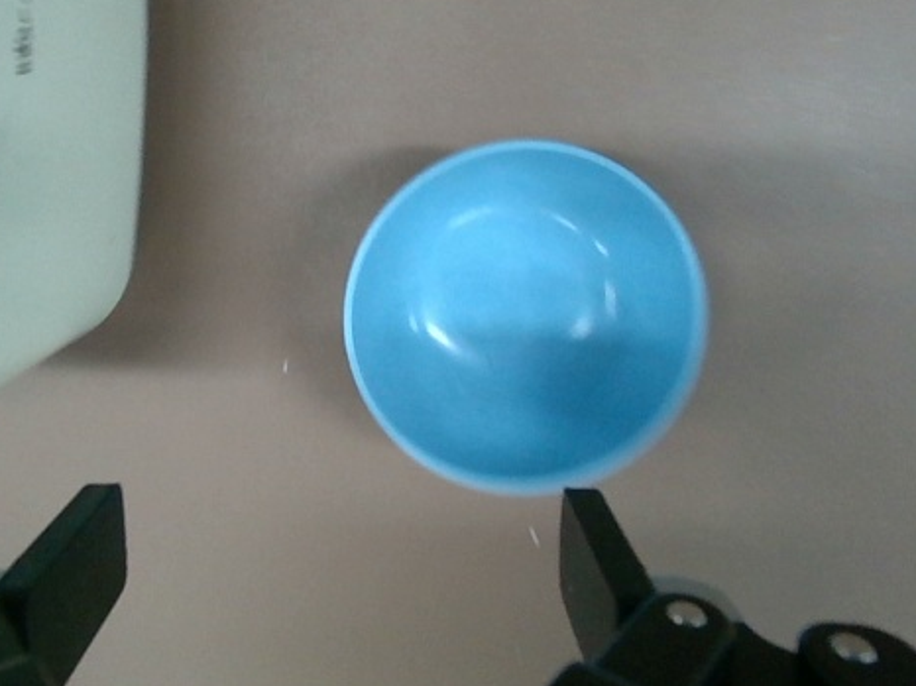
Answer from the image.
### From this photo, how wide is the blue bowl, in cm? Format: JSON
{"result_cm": 13.6}

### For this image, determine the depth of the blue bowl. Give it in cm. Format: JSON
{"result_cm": 32.7}

